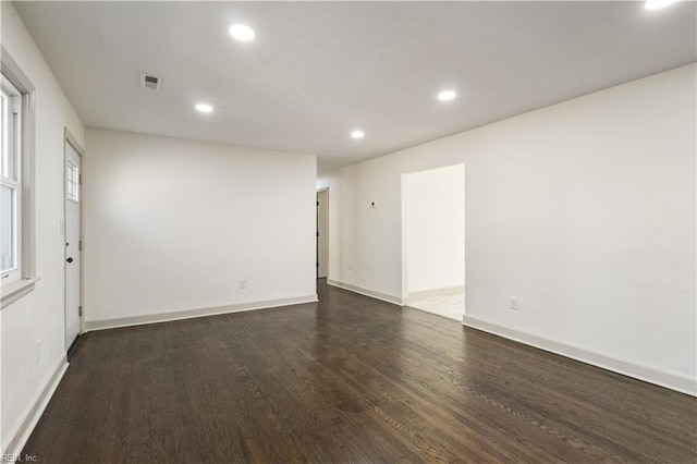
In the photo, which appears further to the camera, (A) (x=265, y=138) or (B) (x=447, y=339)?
(A) (x=265, y=138)

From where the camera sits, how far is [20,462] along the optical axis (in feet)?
6.00

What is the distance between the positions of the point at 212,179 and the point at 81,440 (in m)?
3.57

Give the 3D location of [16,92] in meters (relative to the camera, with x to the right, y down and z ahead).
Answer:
(-2.04, -0.86, 2.08)

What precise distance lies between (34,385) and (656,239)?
15.5ft

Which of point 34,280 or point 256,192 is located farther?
point 256,192

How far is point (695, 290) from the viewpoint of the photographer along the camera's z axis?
2.57m

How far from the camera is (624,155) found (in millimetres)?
2932

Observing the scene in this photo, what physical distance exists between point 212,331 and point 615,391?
4.01m

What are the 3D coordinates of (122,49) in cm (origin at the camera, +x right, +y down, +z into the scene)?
(-156, -126, 233)

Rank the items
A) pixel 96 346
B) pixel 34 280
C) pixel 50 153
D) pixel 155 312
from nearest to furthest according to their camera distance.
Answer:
1. pixel 34 280
2. pixel 50 153
3. pixel 96 346
4. pixel 155 312

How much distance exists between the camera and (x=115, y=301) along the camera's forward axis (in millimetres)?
4305

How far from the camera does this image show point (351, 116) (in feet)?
12.1

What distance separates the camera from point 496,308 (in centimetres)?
403

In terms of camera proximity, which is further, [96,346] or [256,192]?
[256,192]

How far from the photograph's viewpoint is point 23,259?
2166mm

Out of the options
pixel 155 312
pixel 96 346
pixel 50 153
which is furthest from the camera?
pixel 155 312

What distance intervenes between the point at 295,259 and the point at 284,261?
190 mm

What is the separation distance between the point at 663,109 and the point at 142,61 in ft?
13.3

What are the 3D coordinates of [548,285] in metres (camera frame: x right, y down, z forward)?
(2.07, 0.56, 3.50)

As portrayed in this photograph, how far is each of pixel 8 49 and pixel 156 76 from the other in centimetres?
99

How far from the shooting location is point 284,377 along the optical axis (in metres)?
2.85

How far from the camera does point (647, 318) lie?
2801 millimetres
